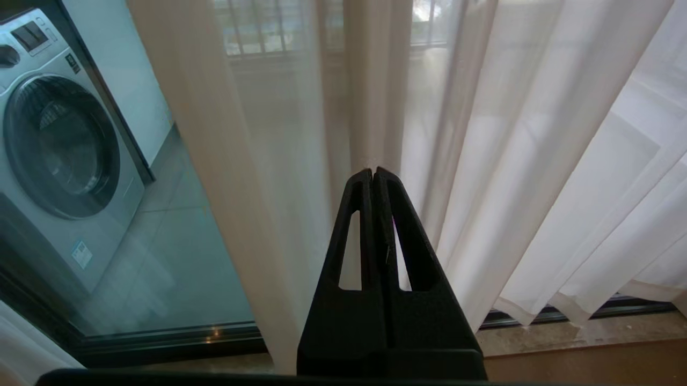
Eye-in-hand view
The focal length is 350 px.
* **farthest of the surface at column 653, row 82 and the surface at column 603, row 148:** surface at column 603, row 148
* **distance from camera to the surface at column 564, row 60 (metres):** 0.475
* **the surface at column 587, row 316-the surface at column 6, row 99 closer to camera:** surface at column 6, row 99
